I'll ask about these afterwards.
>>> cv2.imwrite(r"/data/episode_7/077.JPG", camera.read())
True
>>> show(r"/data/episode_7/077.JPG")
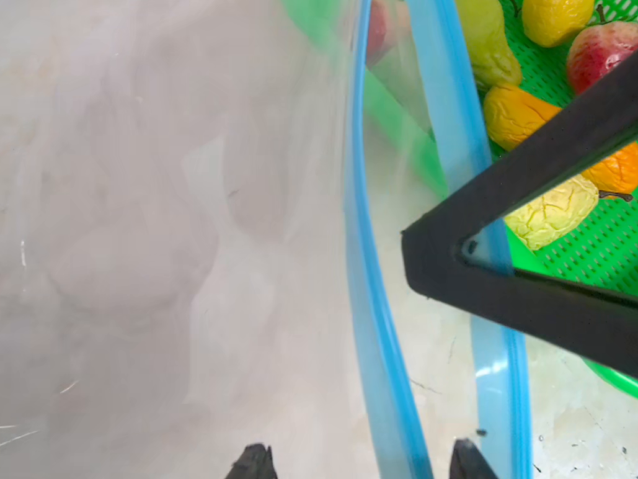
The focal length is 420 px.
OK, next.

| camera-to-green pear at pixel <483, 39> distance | 29.4 centimeters. |
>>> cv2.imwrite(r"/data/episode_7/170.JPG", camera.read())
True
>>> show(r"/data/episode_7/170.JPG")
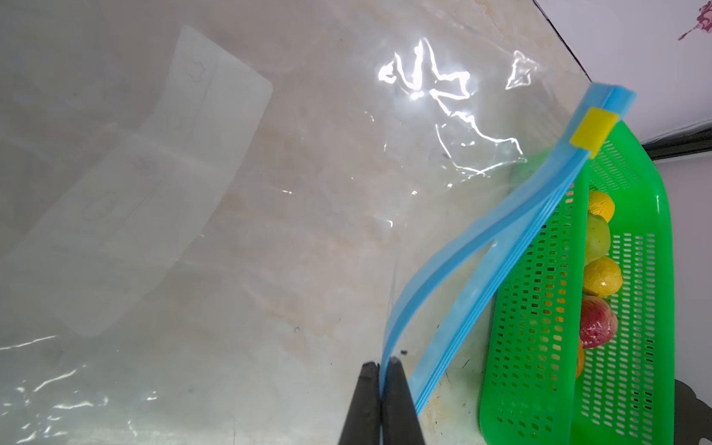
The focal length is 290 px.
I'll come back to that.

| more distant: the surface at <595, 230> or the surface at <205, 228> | The surface at <595, 230>. |
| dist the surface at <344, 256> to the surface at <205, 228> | 9.7 centimeters. |
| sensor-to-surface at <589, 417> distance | 35.0 centimeters. |
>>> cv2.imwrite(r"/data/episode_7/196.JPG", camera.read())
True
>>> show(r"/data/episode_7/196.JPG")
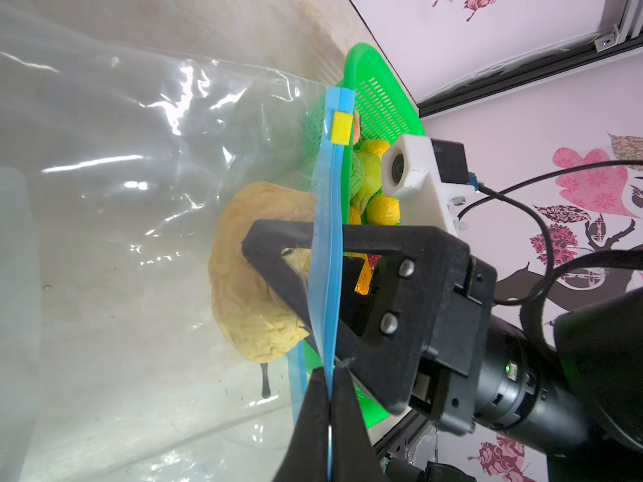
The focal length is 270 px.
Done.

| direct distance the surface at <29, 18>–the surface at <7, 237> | 12.0 centimeters. |
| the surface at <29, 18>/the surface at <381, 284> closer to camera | The surface at <381, 284>. |
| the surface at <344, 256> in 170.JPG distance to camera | 23.0 centimeters. |
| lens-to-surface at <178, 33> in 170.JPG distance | 18.1 centimeters. |
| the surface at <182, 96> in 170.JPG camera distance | 18.1 centimeters. |
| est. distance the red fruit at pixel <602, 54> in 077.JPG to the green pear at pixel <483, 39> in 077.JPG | 9.2 centimeters. |
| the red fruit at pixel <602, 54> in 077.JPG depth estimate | 29.1 centimeters. |
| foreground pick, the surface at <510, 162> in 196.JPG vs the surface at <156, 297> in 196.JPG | The surface at <156, 297> in 196.JPG. |
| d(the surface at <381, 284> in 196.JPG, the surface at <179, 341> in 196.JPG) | 18.1 centimeters. |
